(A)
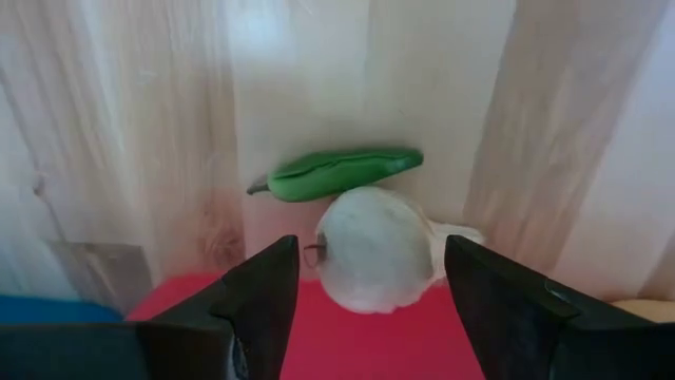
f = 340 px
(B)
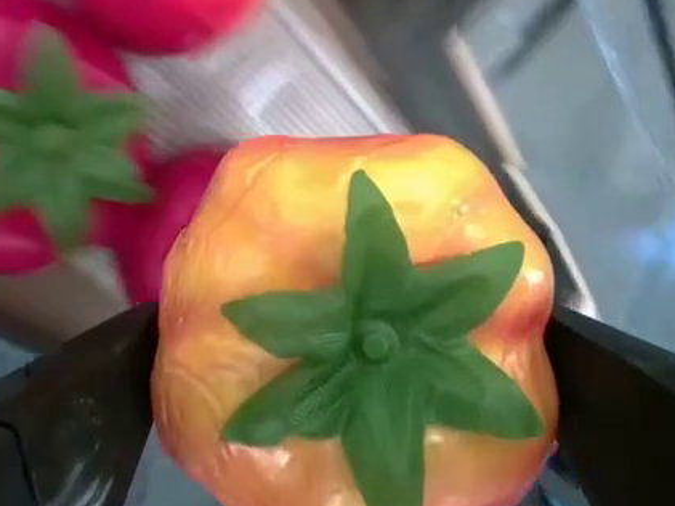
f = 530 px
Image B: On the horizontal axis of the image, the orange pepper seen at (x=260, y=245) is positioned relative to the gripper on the left.
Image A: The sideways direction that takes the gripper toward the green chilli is left.
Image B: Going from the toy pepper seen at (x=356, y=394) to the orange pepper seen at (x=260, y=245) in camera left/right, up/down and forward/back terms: 1.5 cm left, 2.2 cm up and 0.7 cm forward.
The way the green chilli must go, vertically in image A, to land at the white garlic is down.
